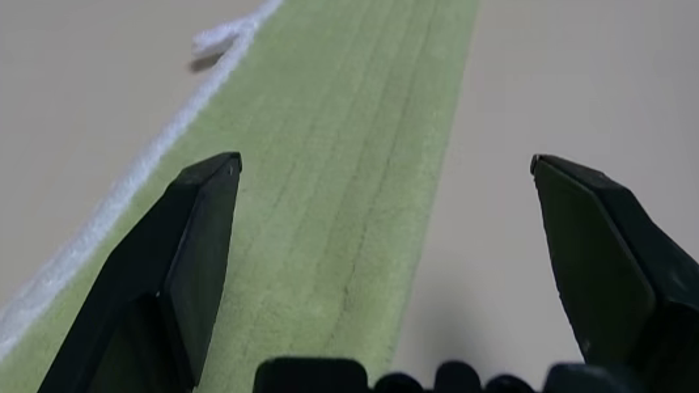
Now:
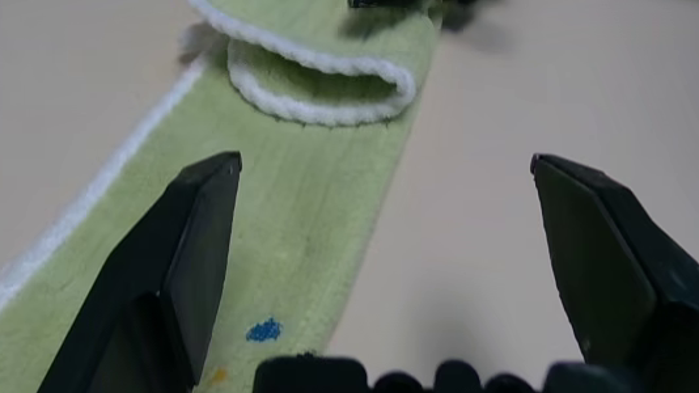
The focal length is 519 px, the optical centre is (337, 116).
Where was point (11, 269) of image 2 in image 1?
[32, 289]
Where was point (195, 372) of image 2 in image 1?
on the gripper
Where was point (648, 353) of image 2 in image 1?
on the gripper
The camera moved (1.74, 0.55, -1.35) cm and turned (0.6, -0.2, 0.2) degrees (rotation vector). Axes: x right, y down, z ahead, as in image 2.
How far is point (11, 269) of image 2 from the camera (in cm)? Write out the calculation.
Same point in image 1: (32, 289)
Lens distortion: small
Without the rotation = (32, 289) rotated by (-0.6, 0.2, -0.2) degrees = (34, 296)
Parallax in y = 296 − 269 = 27 px
Pixels from centre = 296 − 116 = 180 px
Depth = (focal length × move down − pixels from centre × move ahead) ÷ parallax = (519 × 0.55 − 180 × (-1.35)) ÷ 27 = (285.45 − (-243)) ÷ 27 = 528.45 ÷ 27 = 19.6 cm
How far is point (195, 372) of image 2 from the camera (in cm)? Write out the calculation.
Same point in image 1: it moves with the camera, so can't triangulate
Depth ≈ 8.4 cm
